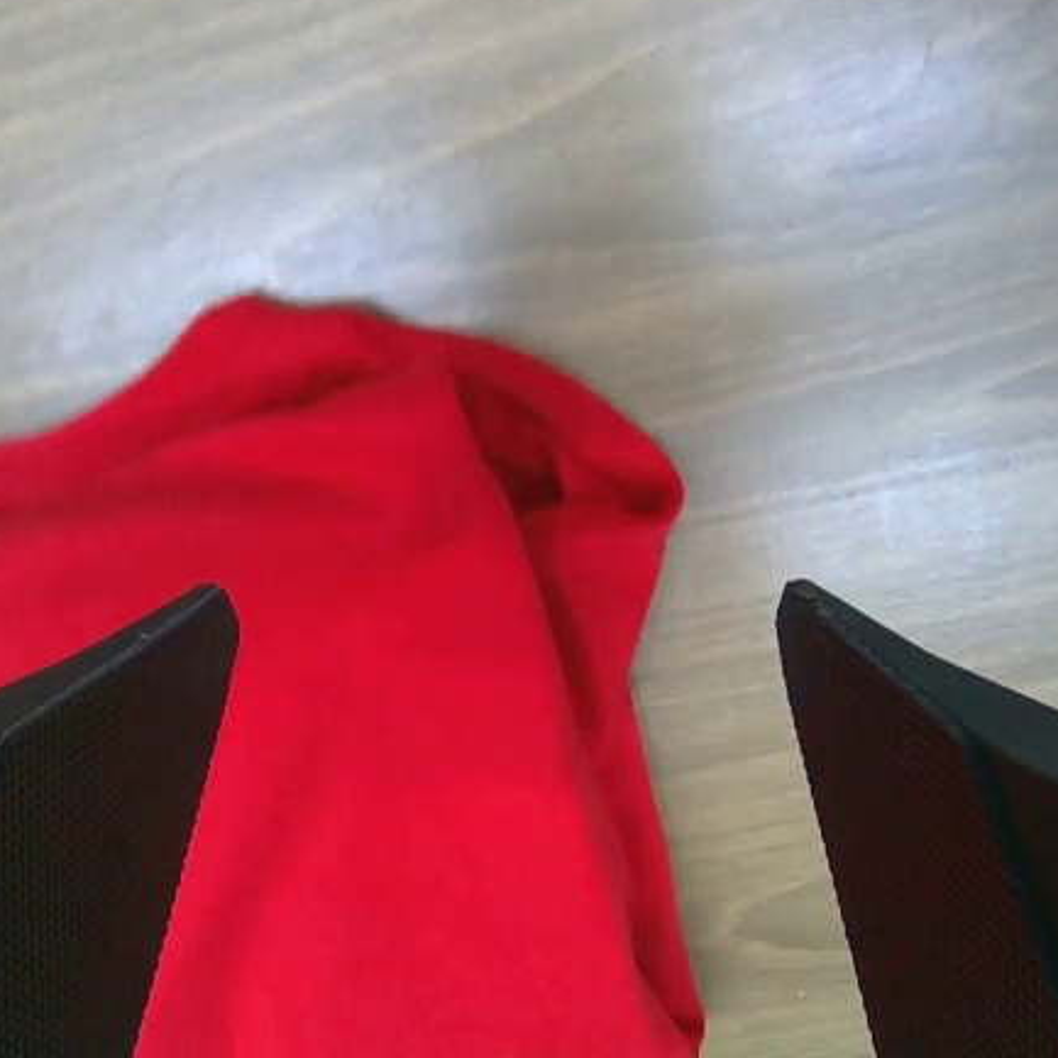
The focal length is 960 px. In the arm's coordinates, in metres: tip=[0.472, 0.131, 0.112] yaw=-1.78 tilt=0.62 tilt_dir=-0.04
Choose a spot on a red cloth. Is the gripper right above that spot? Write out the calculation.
Red cloth: at (426, 873)
Spot straight below the gripper: (556, 466)
Gap right in the image ≈ -0.031 m
Gap up in the image ≈ -0.101 m
Image right, in the arm's axes = (cos(yaw), sin(yaw)) = (cos(-1.78), sin(-1.78)) = (-0.208, -0.978)
Image up, in the arm's axes = (-sin(yaw), cos(yaw)) = (0.978, -0.208)
Move = gap right · image right + gap up · image up = -0.031 · (-0.208, -0.978) + (-0.101) · (0.978, -0.208) = (-0.092, 0.051) m
Goal = tip + move = (0.472, 0.131) + (-0.092, 0.051) = (0.380, 0.182) m
Length of the move = √((-0.092)² + 0.051²) = 0.105 m
Lined up (within 0.02 m)? 0.105 ≥ 0.02, so no
